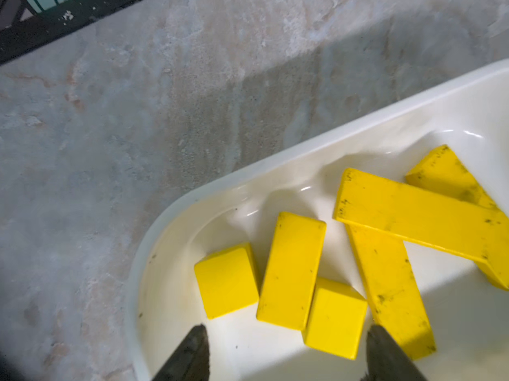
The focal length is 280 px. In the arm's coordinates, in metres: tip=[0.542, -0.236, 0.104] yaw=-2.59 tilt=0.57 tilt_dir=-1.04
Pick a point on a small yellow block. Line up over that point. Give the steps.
Small yellow block: at (298, 238)
Where the gripper would land: (285, 287)
Gap right in the image ≈ 0.007 m
Gap up in the image ≈ 0.025 m
Image right, in the arm's axes = (cos(yaw), sin(yaw)) = (cos(-2.59), sin(-2.59)) = (-0.852, -0.524)
Image up, in the arm's axes = (-sin(yaw), cos(yaw)) = (0.524, -0.852)
Move = gap right × image right + gap up × image up = 0.007 × (-0.852, -0.524) + 0.025 × (0.524, -0.852) = (0.007, -0.025) m
Goal = tip + move = (0.542, -0.236) + (0.007, -0.025) = (0.549, -0.261) m
Length of the move = √(0.007² + (-0.025)²) = 0.026 m
Lined up to begin with (within 0.02 m)? 0.026 ≥ 0.02, so no
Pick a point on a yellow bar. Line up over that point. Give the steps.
Yellow bar: at (431, 220)
Where the gripper would land: (285, 287)
Gap right in the image ≈ 0.083 m
Gap up in the image ≈ 0.034 m
Image right, in the arm's axes = (cos(yaw), sin(yaw)) = (cos(-2.59), sin(-2.59)) = (-0.852, -0.524)
Image up, in the arm's axes = (-sin(yaw), cos(yaw)) = (0.524, -0.852)
Move = gap right × image right + gap up × image up = 0.083 × (-0.852, -0.524) + 0.034 × (0.524, -0.852) = (-0.053, -0.072) m
Goal = tip + move = (0.542, -0.236) + (-0.053, -0.072) = (0.489, -0.308) m
Length of the move = √((-0.053)² + (-0.072)²) = 0.089 m
Lined up to begin with (within 0.02 m)? 0.089 ≥ 0.02, so no
